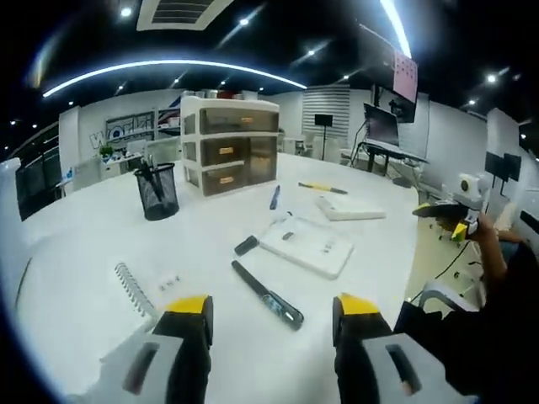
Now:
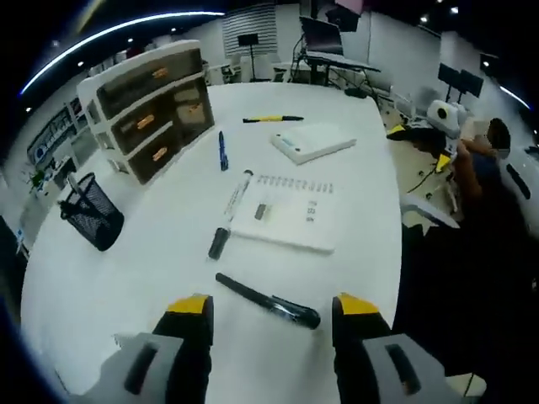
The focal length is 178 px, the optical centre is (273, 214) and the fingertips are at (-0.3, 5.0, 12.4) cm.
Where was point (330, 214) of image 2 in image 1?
[344, 253]
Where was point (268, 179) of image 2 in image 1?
[302, 220]
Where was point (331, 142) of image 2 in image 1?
[363, 210]
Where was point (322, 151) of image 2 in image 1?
[353, 215]
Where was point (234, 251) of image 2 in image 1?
[256, 255]
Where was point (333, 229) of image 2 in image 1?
[342, 262]
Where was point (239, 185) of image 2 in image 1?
[278, 218]
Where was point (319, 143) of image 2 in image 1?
[352, 208]
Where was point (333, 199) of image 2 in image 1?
[350, 245]
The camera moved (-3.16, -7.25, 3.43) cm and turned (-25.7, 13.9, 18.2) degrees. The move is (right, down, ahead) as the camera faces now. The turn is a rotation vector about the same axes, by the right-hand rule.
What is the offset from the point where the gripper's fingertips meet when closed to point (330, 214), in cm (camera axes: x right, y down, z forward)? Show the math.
Same point in image 1: (344, 253)
Lens distortion: small
Without the rotation = (344, 253) rotated by (25.7, -13.9, -18.2) degrees = (294, 156)
Shift in y = 156 - 214 = -58 px
Pixels from centre = 156 - 214 = -58 px
Depth = (focal length * move down - pixels from centre * move ahead) / shift = (178 * (-7.25) - (-58) * 3.43) / (-58) = (-1290.5 - (-198.94)) / (-58) = -1091.56 / (-58) = 18.8 cm
Right of the camera: about 6.3 cm
Down from the camera: about 0.0 cm
Offset = (right, down, depth) - fingertips = (6.3, 0.0, 18.8) - (-0.3, 5.0, 12.4) = (6.6, -5.0, 6.4) cm
Would closing now pinch that exact spot? no
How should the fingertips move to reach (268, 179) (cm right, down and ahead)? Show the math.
Same point in image 1: (302, 220)
Lens distortion: small
Without the rotation = (302, 220) rotated by (25.7, -13.9, -18.2) degrees = (246, 134)
Shift in y = 134 - 179 = -45 px
Pixels from centre = 134 - 214 = -80 px
Depth = (focal length * move down - pixels from centre * move ahead) / shift = (178 * (-7.25) - (-80) * 3.43) / (-45) = (-1290.5 - (-274.4)) / (-45) = -1016.1 / (-45) = 22.6 cm
Right of the camera = (x - centre x) * depth / focal length = (268 - 273) * 22.6 / 178 = -0.6 cm
Down from the camera = (y - centre y) * depth / focal length = (179 - 214) * 22.6 / 178 = -4.4 cm
Offset = (right, down, depth) - fingertips = (-0.6, -4.4, 22.6) - (-0.3, 5.0, 12.4) = (-0.3, -9.4, 10.2) cm
Would closing now pinch that exact spot? no
